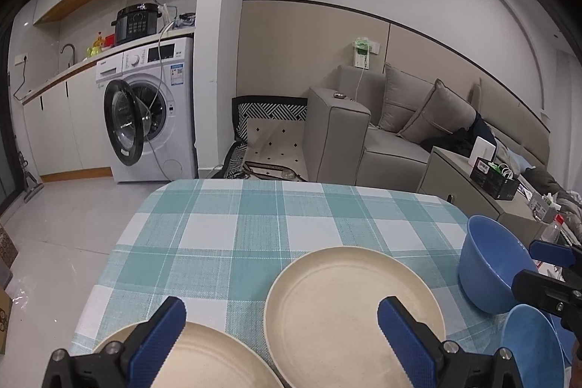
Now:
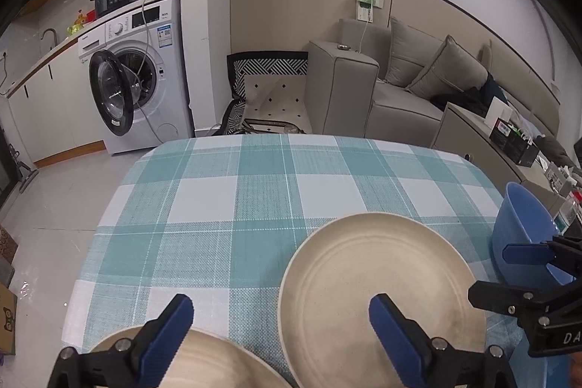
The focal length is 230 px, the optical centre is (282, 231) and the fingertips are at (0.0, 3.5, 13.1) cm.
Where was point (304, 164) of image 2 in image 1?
[293, 207]
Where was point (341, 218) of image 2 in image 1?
[320, 249]
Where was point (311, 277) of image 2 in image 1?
[292, 294]
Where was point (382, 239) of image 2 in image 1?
[354, 268]
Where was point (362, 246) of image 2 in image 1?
[336, 273]
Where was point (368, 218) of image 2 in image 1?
[343, 250]
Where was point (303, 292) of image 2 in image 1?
[285, 305]
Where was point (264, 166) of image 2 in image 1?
[260, 207]
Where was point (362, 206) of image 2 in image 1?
[338, 242]
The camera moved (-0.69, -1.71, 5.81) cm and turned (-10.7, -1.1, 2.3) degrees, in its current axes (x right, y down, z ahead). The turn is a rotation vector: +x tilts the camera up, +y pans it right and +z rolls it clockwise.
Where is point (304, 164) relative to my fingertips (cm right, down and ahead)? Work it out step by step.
Same point in image 1: (293, 207)
Lens distortion: small
Corrected for the turn = (293, 207) rotated by (10.7, 1.1, -2.3) degrees = (296, 162)
Shift in x = 296 - 304 = -8 px, too small to triangulate
Depth by eye ~ 30.3 cm
Right of the camera ~ 3.1 cm
Down from the camera ~ -9.1 cm
Offset = (right, down, depth) - fingertips = (3.1, -9.1, 30.3) - (0.0, 3.5, 13.1) = (3.1, -12.6, 17.2) cm
If I closed now, would that point be between the fingertips? no
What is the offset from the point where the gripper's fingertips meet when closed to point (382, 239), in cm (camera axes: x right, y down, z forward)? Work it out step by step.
Same point in image 1: (354, 268)
Lens distortion: too large to triangulate
Depth by eye ~ 21.5 cm
Right of the camera ~ 10.1 cm
Down from the camera ~ 0.8 cm
Offset = (right, down, depth) - fingertips = (10.1, 0.8, 21.5) - (0.0, 3.5, 13.1) = (10.1, -2.7, 8.4) cm
If I closed now, would that point be between the fingertips? no
